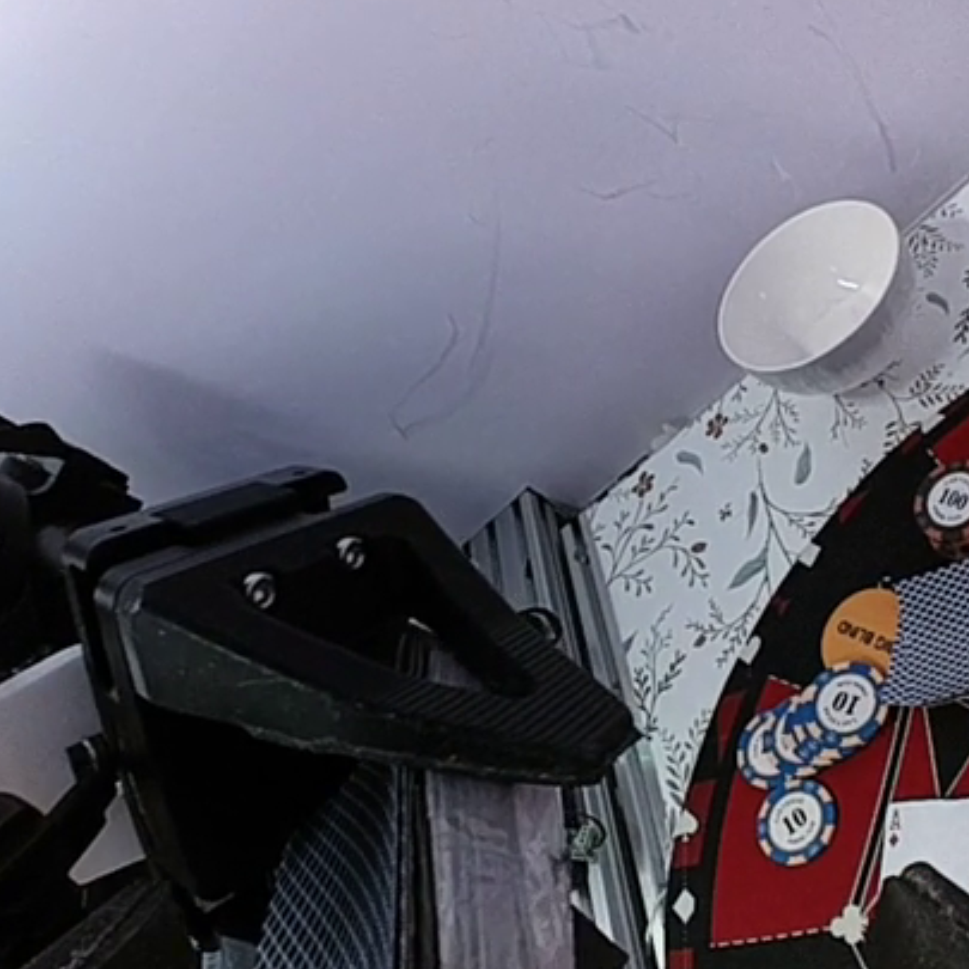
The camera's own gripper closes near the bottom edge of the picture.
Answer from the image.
alignment offset from the tool axis to the white bowl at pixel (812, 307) ... 0.169 m right, 0.006 m up.
lateral gap from the fingertips to the card at pixel (965, 838) ... 0.174 m right.
the white bowl forward offset from fingertips along the approach axis ... 0.388 m.
the card at pixel (965, 838) forward offset from fingertips along the approach axis ... 0.127 m.
